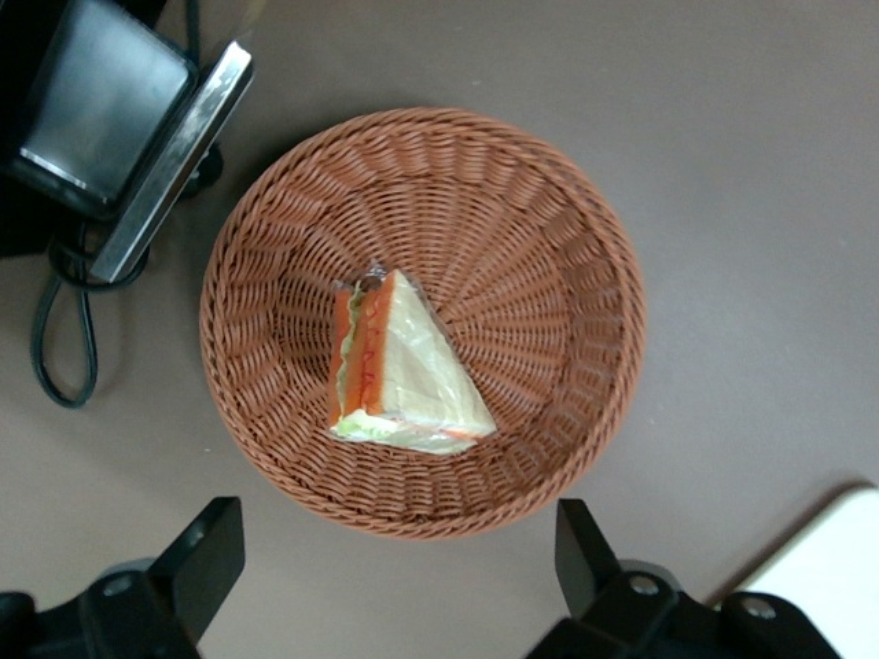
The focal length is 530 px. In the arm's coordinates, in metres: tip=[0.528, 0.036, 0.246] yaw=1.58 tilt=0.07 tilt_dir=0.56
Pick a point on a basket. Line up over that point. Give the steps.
Basket: at (453, 198)
Going straight down, the gripper lands at: (411, 371)
Error right in the image ≈ 0.030 m
Error up in the image ≈ 0.099 m
Image right, in the arm's axes = (cos(yaw), sin(yaw)) = (cos(1.58), sin(1.58)) = (-0.009, 1.000)
Image up, in the arm's axes = (-sin(yaw), cos(yaw)) = (-1.000, -0.009)
Move = error right * image right + error up * image up = 0.030 * (-0.009, 1.000) + 0.099 * (-1.000, -0.009) = (-0.099, 0.029) m
Goal = tip + move = (0.528, 0.036) + (-0.099, 0.029) = (0.429, 0.065) m
Distance to move = sqrt((-0.099)^2 + 0.029^2) = 0.103 m
Lined up to begin with (within 0.02 m)? 0.103 >= 0.02, so no
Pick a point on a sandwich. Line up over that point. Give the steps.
Sandwich: at (401, 387)
Going straight down, the gripper lands at: (411, 371)
Error right in the image ≈ -0.005 m
Error up in the image ≈ -0.005 m
Image right, in the arm's axes = (cos(yaw), sin(yaw)) = (cos(1.58), sin(1.58)) = (-0.009, 1.000)
Image up, in the arm's axes = (-sin(yaw), cos(yaw)) = (-1.000, -0.009)
Move = error right * image right + error up * image up = -0.005 * (-0.009, 1.000) + (-0.005) * (-1.000, -0.009) = (0.005, -0.005) m
Goal = tip + move = (0.528, 0.036) + (0.005, -0.005) = (0.533, 0.031) m
Distance to move = sqrt(0.005^2 + (-0.005)^2) = 0.007 m
Lined up to begin with (within 0.02 m)? 0.007 < 0.02, so yes
